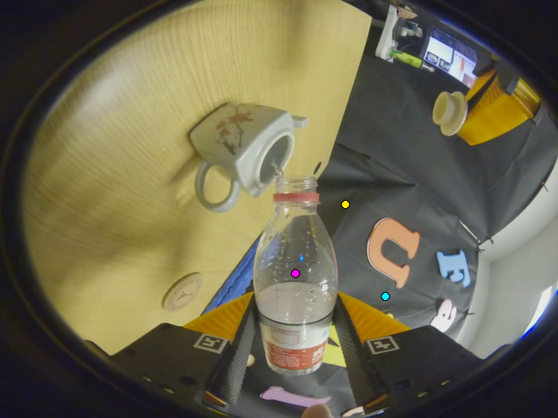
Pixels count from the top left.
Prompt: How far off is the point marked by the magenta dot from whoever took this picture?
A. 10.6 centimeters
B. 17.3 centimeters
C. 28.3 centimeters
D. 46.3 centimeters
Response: A

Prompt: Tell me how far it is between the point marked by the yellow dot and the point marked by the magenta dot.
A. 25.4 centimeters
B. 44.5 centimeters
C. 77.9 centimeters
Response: C

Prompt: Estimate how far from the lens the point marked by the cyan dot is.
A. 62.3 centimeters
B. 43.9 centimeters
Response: A

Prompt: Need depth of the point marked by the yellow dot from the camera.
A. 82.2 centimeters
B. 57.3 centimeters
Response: A

